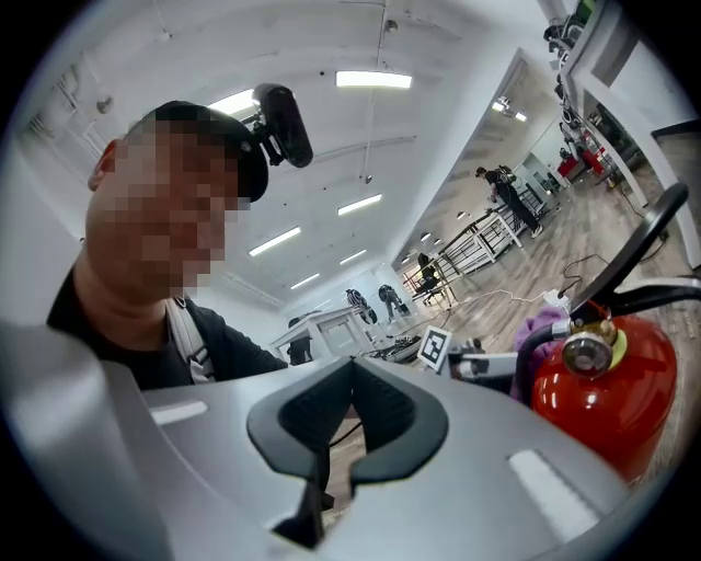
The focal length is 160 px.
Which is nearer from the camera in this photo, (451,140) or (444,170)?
(451,140)

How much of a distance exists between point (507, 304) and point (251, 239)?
473.1cm

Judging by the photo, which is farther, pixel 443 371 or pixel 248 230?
pixel 248 230

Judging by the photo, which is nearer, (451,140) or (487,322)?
(487,322)

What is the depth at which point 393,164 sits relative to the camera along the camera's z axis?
12.360 feet

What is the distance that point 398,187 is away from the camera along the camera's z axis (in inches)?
180.88

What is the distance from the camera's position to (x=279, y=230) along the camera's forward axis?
404.0 cm

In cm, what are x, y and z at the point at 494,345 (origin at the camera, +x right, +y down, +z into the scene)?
(76.5, 37.0, 71.8)

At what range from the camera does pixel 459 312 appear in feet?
5.513

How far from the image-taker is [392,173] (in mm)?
4032

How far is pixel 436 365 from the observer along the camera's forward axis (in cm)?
21.8

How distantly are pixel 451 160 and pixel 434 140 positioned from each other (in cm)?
62.5

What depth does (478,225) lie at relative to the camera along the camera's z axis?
3.359 m

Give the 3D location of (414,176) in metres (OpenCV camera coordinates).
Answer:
(1.620, -2.755, 3.982)

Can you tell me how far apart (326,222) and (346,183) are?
4.502 feet

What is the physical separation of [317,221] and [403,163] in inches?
112.71

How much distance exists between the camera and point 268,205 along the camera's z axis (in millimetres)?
3163
